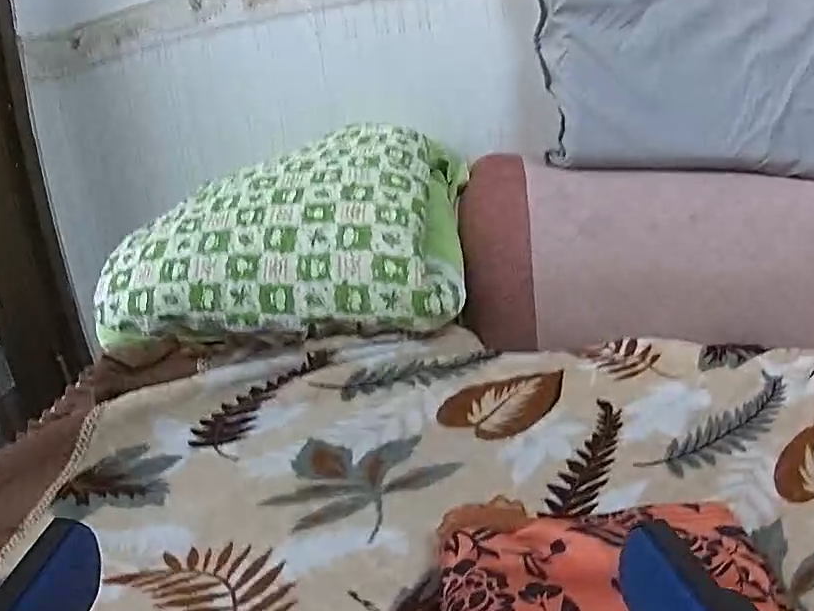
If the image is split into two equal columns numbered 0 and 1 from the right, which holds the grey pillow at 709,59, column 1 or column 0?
Column 0.

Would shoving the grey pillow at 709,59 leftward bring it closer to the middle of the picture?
Yes.

